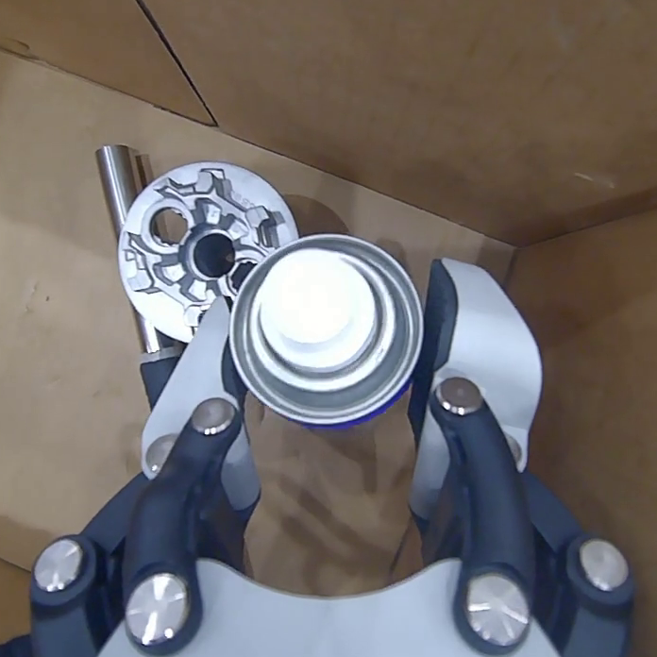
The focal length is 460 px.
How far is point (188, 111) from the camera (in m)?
0.19
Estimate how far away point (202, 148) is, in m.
0.20
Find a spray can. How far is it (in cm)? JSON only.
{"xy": [328, 320], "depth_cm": 9.0}
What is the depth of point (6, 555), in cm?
20.0
